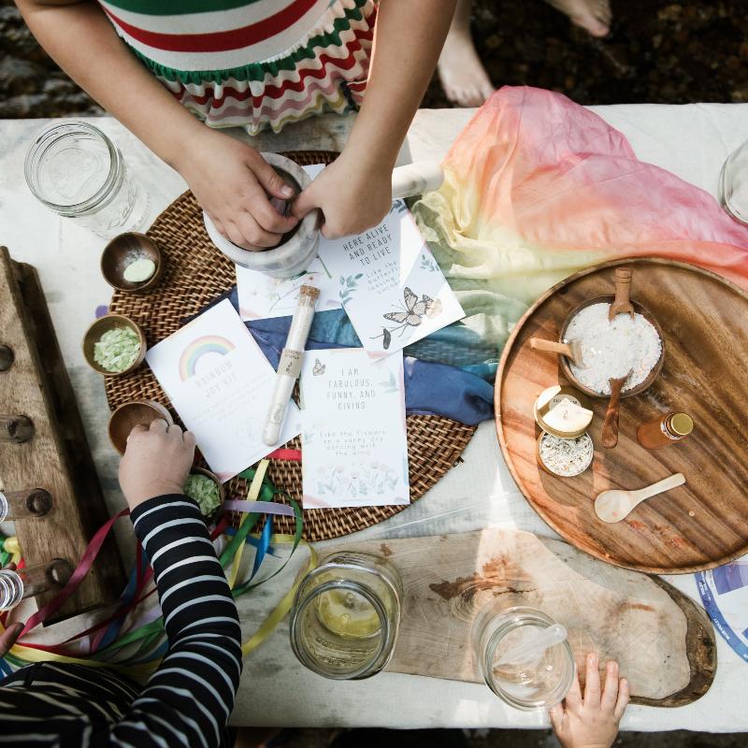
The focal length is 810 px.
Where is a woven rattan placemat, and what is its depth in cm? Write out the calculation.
Position in the image: (192, 296)
Opposite edges: (150, 235), (402, 507)
Apparent size = sqrt((402 - 150)^2 + (507 - 235)^2) = 371 px
Actual size ≈ 35.2 cm
Distance = focal length * actual size / apparent size = 810 * 35.2 / 371 = 76.9 cm
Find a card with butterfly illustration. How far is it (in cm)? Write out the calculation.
Position in the image: (352, 430)
Opposite edges: (349, 348), (358, 505)
Apparent size = sqrt((358 - 349)^2 + (505 - 348)^2) = 157 px
Actual size ≈ 14.7 cm
Distance = focal length * actual size / apparent size = 810 * 14.7 / 157 = 75.8 cm
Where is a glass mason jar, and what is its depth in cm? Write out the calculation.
Position in the image: (347, 616)
Opposite edges: (325, 677), (368, 553)
Apparent size = sqrt((368 - 325)^2 + (677 - 553)^2) = 131 px
Actual size ≈ 11.5 cm
Distance = focal length * actual size / apparent size = 810 * 11.5 / 131 = 71.1 cm
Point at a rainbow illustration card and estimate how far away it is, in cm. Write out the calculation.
Position in the image: (221, 389)
Opposite edges: (193, 320), (251, 464)
Apparent size = sqrt((251 - 193)^2 + (464 - 320)^2) = 155 px
Actual size ≈ 14.6 cm
Distance = focal length * actual size / apparent size = 810 * 14.6 / 155 = 76.3 cm
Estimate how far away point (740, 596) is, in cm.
76.2
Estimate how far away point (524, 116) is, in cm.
80.4
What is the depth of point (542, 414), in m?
0.713
